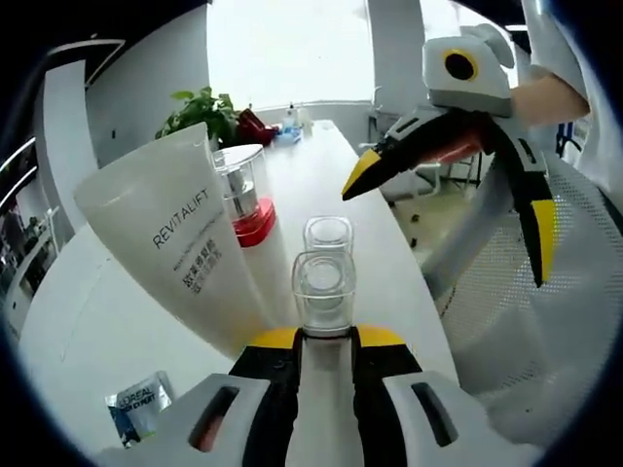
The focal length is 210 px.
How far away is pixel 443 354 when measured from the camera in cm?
14.5

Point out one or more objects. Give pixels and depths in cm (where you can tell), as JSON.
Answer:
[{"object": "red-collared pump bottle", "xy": [248, 210], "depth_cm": 11.1}, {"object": "white desk", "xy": [88, 321]}, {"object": "white Revitalift tube", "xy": [179, 243], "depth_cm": 5.7}, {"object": "small clear-capped bottle", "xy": [323, 292]}]

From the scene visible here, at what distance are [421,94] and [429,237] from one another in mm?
1635

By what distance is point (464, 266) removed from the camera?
0.617 ft

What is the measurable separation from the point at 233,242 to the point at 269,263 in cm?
3.7

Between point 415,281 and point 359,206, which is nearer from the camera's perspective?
point 415,281

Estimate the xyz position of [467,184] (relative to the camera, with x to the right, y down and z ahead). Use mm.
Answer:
(2126, -678, 2251)

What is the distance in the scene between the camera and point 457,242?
19.3 cm

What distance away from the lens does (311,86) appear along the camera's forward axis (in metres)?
1.79

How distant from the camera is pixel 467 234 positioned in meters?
0.18

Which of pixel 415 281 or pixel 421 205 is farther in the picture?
pixel 421 205

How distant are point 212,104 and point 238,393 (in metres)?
0.89

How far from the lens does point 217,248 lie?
0.253ft

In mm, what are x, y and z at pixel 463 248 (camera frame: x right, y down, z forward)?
(165, 18, 186)

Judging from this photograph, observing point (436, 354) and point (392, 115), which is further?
point (392, 115)

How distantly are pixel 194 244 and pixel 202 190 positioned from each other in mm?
21

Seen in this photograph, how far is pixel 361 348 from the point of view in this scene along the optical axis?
0.08m

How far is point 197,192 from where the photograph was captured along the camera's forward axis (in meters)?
0.07
